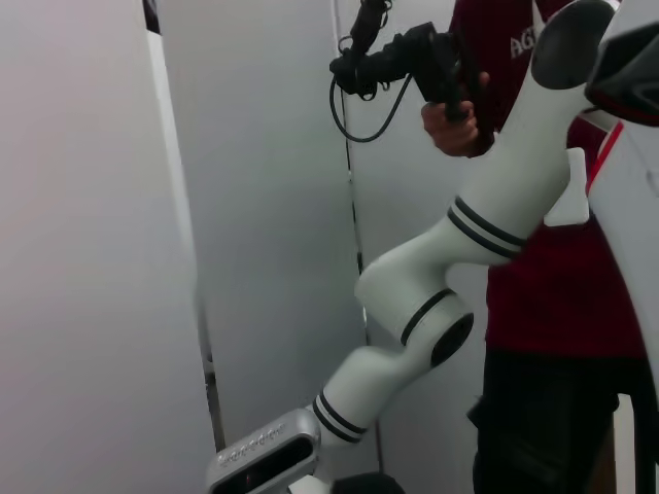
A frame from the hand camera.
> Of the dark red shirt located at 556,257 and the surface at 236,339, which lies nearer to the camera?
dark red shirt located at 556,257
> Estimate the distance from the camera to the surface at 143,85. Answer in m.
0.82
> Report the point-to-point distance between the surface at 143,85 and the dark red shirt located at 556,257. Answer in m.
0.64
